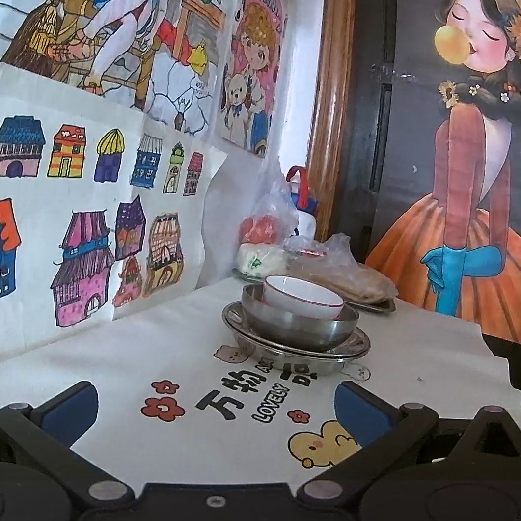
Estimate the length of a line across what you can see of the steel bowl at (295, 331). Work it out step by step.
Real span ≈ 11.3 cm
Edge pixels: (242, 307), (351, 333)
Apparent span = √((351 − 242)² + (333 − 307)²) = 112 px
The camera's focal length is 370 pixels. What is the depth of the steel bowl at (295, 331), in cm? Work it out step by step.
Distance = focal length × real span / apparent span = 370 × 11.3 / 112 = 37.3 cm
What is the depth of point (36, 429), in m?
0.079
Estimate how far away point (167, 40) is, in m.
0.355
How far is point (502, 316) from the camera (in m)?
0.861
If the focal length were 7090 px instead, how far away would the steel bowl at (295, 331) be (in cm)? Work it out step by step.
Distance = focal length × real span / apparent span = 7090 × 11.3 / 112 = 715.3 cm
